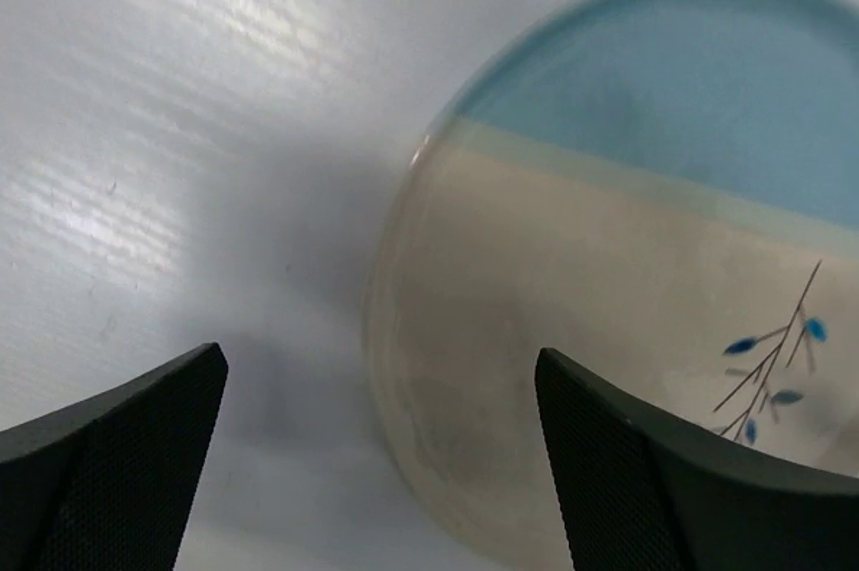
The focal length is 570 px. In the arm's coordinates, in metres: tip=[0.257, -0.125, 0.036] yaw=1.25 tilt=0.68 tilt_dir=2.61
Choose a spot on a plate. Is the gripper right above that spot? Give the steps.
Plate: at (634, 202)
Spot straight below the gripper: (365, 324)
Error right in the picture ≈ 0.087 m
Error up in the picture ≈ 0.038 m
Picture right, in the arm's axes = (cos(yaw), sin(yaw)) = (cos(1.25), sin(1.25)) = (0.315, 0.949)
Picture up, in the arm's axes = (-sin(yaw), cos(yaw)) = (-0.949, 0.315)
Move = error right · picture right + error up · picture up = 0.087 · (0.315, 0.949) + 0.038 · (-0.949, 0.315) = (-0.009, 0.095) m
Target = tip + move = (0.257, -0.125) + (-0.009, 0.095) = (0.248, -0.030) m
Distance to move = √((-0.009)² + 0.095²) = 0.095 m
Lined up (within 0.02 m)? 0.095 ≥ 0.02, so no
